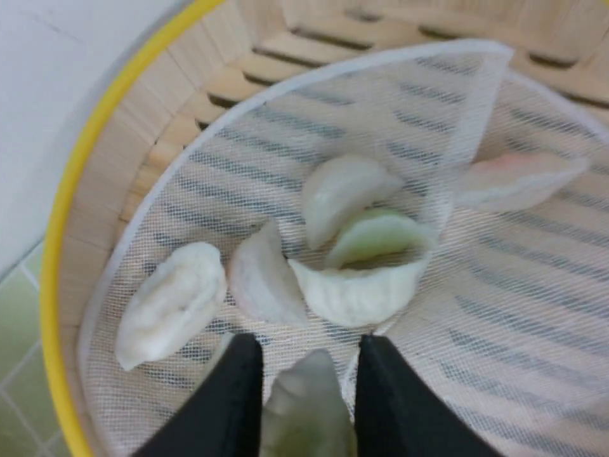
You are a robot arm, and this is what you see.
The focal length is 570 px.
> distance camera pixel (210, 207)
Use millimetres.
238
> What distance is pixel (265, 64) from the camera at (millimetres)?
255
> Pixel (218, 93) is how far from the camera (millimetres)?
254
